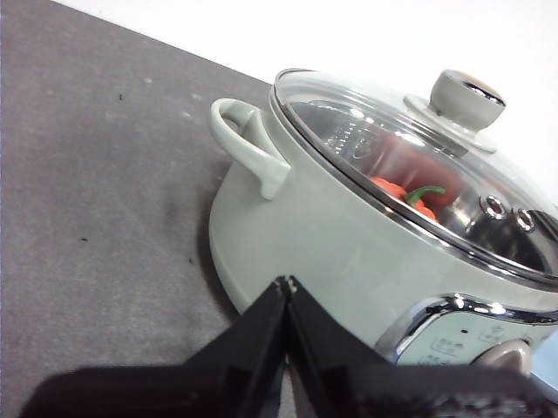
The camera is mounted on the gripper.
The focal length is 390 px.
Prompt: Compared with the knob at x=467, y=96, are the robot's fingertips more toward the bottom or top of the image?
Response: bottom

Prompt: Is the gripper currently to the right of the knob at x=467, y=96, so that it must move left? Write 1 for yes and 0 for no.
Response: 0

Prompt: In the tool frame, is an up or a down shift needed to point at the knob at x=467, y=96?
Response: up

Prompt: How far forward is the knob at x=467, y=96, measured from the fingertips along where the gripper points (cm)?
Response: ~14 centimeters

